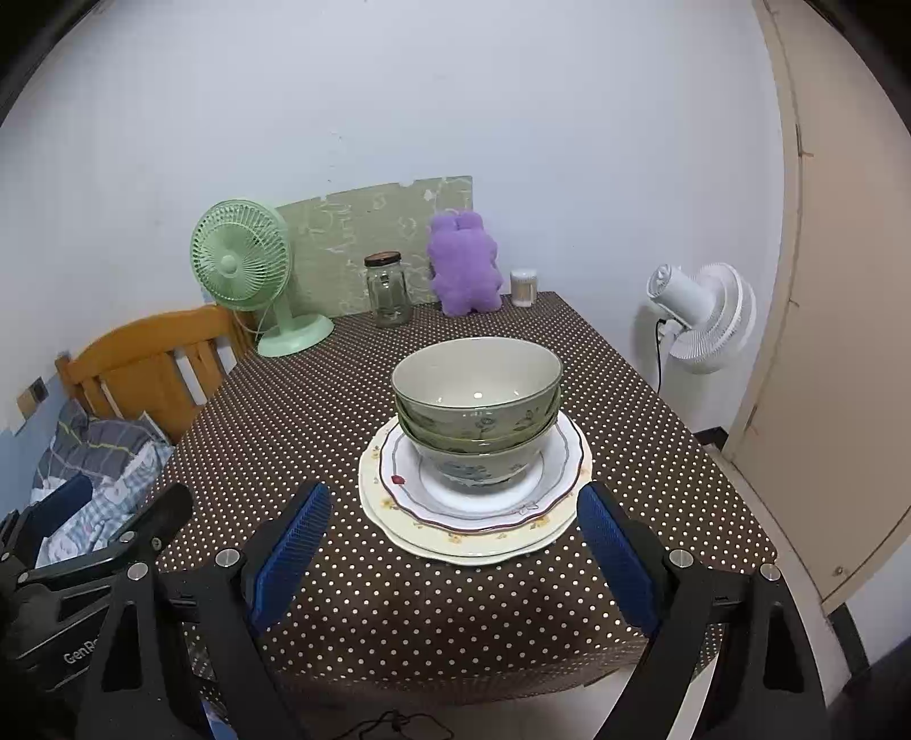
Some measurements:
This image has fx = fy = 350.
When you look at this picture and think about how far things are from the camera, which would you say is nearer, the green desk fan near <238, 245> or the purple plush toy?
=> green desk fan
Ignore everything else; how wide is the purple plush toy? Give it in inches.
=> 4.9
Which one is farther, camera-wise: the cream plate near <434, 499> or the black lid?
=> black lid
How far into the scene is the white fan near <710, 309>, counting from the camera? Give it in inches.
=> 24.5
